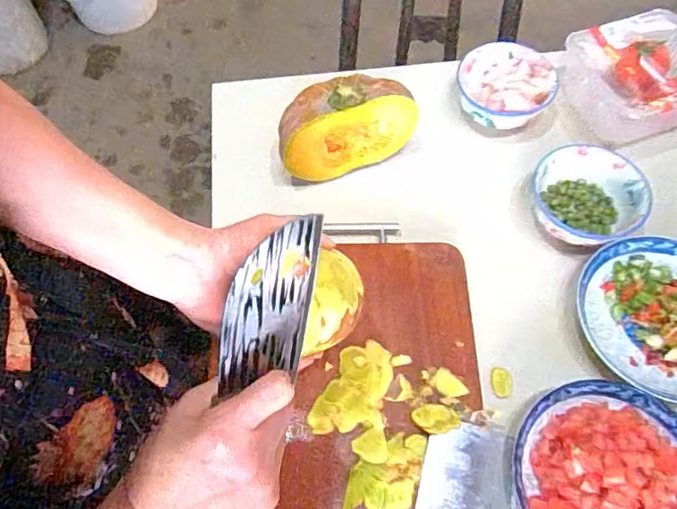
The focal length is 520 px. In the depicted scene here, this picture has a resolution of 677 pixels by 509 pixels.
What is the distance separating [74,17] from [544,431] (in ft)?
5.857

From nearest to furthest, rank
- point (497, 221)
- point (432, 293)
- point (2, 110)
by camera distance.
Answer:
1. point (2, 110)
2. point (432, 293)
3. point (497, 221)

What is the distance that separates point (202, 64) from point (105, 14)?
0.333m

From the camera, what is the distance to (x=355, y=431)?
0.486 meters

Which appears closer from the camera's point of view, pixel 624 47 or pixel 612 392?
pixel 612 392

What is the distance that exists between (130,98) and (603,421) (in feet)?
5.023

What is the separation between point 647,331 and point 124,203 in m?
0.511

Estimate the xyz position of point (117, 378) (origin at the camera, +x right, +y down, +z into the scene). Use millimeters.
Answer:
(-170, 95, 401)

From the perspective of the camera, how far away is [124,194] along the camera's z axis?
1.192ft

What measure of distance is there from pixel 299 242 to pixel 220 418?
0.116m

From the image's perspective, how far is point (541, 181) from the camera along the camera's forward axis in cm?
60.0

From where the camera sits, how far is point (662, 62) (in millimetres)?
644

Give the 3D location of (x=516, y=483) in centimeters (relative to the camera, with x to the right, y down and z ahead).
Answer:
(16.0, 20.6, 46.9)

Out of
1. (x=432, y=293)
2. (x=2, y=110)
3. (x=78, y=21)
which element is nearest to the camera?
(x=2, y=110)

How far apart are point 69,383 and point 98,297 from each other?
0.070 meters

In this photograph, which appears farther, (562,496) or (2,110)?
(562,496)

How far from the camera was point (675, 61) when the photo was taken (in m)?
0.641

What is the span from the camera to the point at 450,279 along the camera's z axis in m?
0.552

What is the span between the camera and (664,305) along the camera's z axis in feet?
1.758

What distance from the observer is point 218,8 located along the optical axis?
1741 millimetres

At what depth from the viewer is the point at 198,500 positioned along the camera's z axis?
1.019 feet

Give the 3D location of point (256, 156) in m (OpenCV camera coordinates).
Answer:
(-0.105, -0.126, 0.667)
